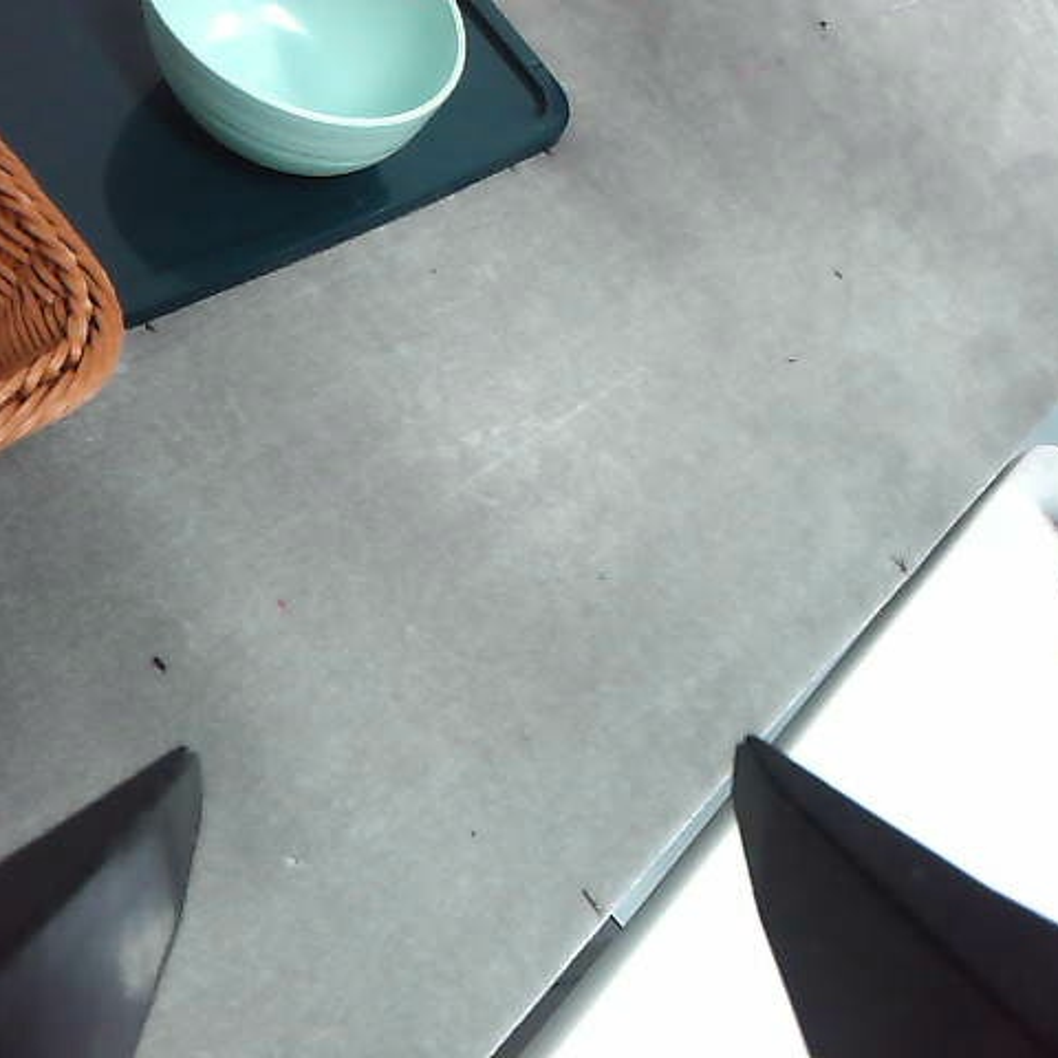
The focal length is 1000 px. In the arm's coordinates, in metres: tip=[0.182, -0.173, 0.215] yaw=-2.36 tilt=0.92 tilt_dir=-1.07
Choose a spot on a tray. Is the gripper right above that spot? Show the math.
Tray: pixel (177, 214)
Where the gripper would land: (248, 958)
Offset right in the picture ≈ -0.053 m
Offset up in the picture ≈ 0.252 m
Picture right, in the arm's axes = (cos(yaw), sin(yaw)) = (cos(-2.36), sin(-2.36)) = (-0.710, -0.704)
Picture up, in the arm's axes = (-sin(yaw), cos(yaw)) = (0.704, -0.710)
Move = offset right * picture right + offset up * picture up = -0.053 * (-0.710, -0.704) + 0.252 * (0.704, -0.710) = (0.215, -0.142) m
Goal = tip + move = (0.182, -0.173) + (0.215, -0.142) = (0.397, -0.315) m
Distance to move = sqrt(0.215^2 + (-0.142)^2) = 0.258 m
Lined up (within 0.02 m)? 0.258 >= 0.02, so no
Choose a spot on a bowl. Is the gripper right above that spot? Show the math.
Bowl: pixel (314, 87)
Where the gripper would land: (248, 958)
Offset right in the picture ≈ -0.010 m, after correcting for the viewing angle (in raw pixels, the point is right of the landing spot)
Offset up in the picture ≈ 0.335 m
Picture right, in the arm's axes = (cos(yaw), sin(yaw)) = (cos(-2.36), sin(-2.36)) = (-0.710, -0.704)
Picture up, in the arm's axes = (-sin(yaw), cos(yaw)) = (0.704, -0.710)
Move = offset right * picture right + offset up * picture up = -0.010 * (-0.710, -0.704) + 0.335 * (0.704, -0.710) = (0.243, -0.231) m
Goal = tip + move = (0.182, -0.173) + (0.243, -0.231) = (0.425, -0.404) m
Distance to move = sqrt(0.243^2 + (-0.231)^2) = 0.335 m
Lined up (within 0.02 m)? 0.335 >= 0.02, so no
